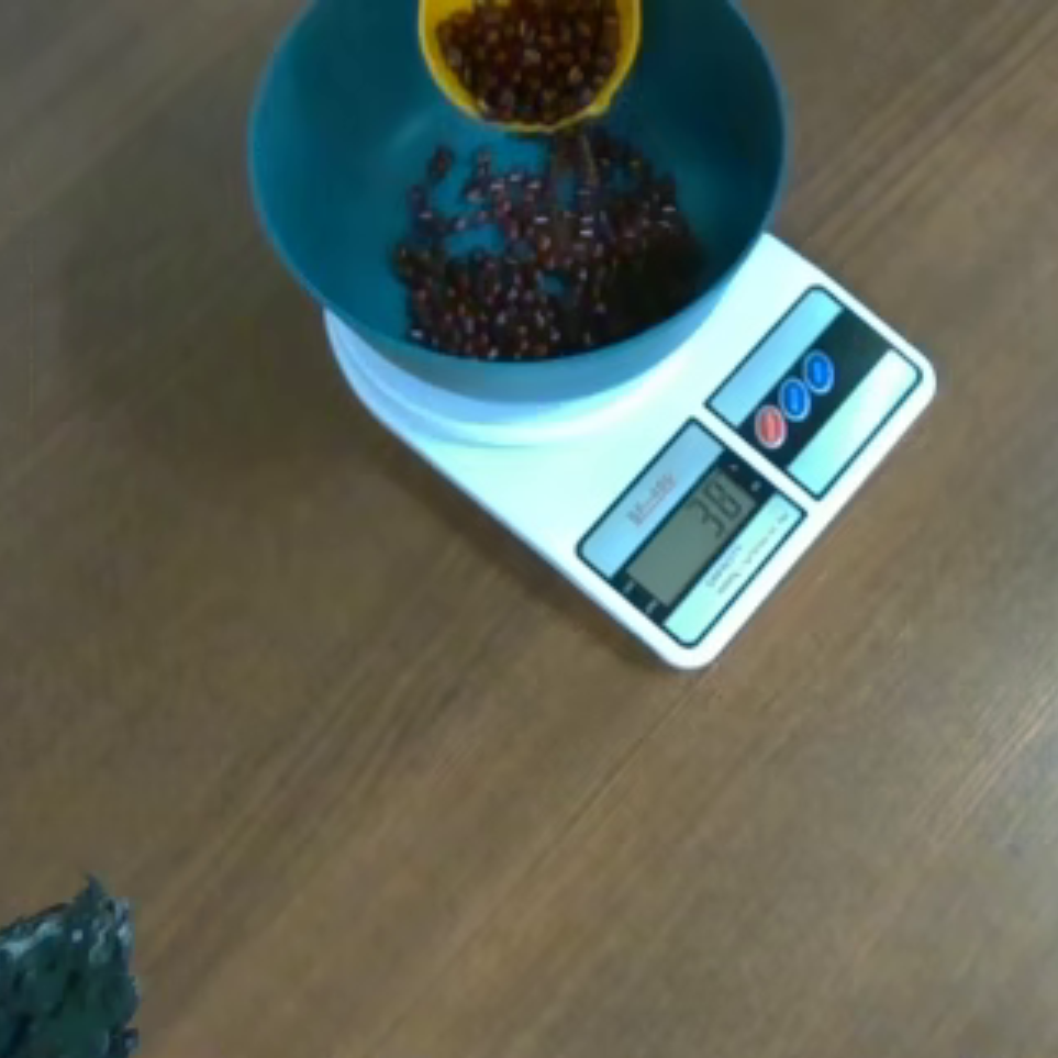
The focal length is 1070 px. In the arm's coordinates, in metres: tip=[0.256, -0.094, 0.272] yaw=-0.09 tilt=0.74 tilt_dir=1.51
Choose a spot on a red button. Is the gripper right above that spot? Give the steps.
Red button: at (769, 426)
Spot straight below the gripper: (665, 929)
Error right in the picture ≈ 0.039 m
Error up in the picture ≈ 0.178 m
Picture right, in the arm's axes = (cos(yaw), sin(yaw)) = (cos(-0.09), sin(-0.09)) = (0.996, -0.090)
Picture up, in the arm's axes = (-sin(yaw), cos(yaw)) = (0.090, 0.996)
Move = error right × picture right + error up × picture up = 0.039 × (0.996, -0.090) + 0.178 × (0.090, 0.996) = (0.055, 0.174) m
Goal = tip + move = (0.256, -0.094) + (0.055, 0.174) = (0.311, 0.080) m
Distance to move = √(0.055² + 0.174²) = 0.182 m
Lined up (within 0.02 m)? 0.182 ≥ 0.02, so no
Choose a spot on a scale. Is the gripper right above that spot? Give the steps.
Scale: at (667, 482)
Spot straight below the gripper: (665, 929)
Error right in the picture ≈ 0.001 m
Error up in the picture ≈ 0.156 m
Picture right, in the arm's axes = (cos(yaw), sin(yaw)) = (cos(-0.09), sin(-0.09)) = (0.996, -0.090)
Picture up, in the arm's axes = (-sin(yaw), cos(yaw)) = (0.090, 0.996)
Move = error right × picture right + error up × picture up = 0.001 × (0.996, -0.090) + 0.156 × (0.090, 0.996) = (0.015, 0.155) m
Goal = tip + move = (0.256, -0.094) + (0.015, 0.155) = (0.271, 0.061) m
Distance to move = √(0.015² + 0.155²) = 0.156 m
Lined up (within 0.02 m)? 0.156 ≥ 0.02, so no
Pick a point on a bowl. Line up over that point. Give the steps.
Bowl: at (354, 120)
Spot straight below the gripper: (665, 929)
Error right in the picture ≈ -0.109 m
Error up in the picture ≈ 0.271 m
Picture right, in the arm's axes = (cos(yaw), sin(yaw)) = (cos(-0.09), sin(-0.09)) = (0.996, -0.090)
Picture up, in the arm's axes = (-sin(yaw), cos(yaw)) = (0.090, 0.996)
Move = error right × picture right + error up × picture up = -0.109 × (0.996, -0.090) + 0.271 × (0.090, 0.996) = (-0.084, 0.280) m
Goal = tip + move = (0.256, -0.094) + (-0.084, 0.280) = (0.172, 0.186) m
Distance to move = √((-0.084)² + 0.280²) = 0.292 m
Lined up before the move (within 0.02 m)? 0.292 ≥ 0.02, so no
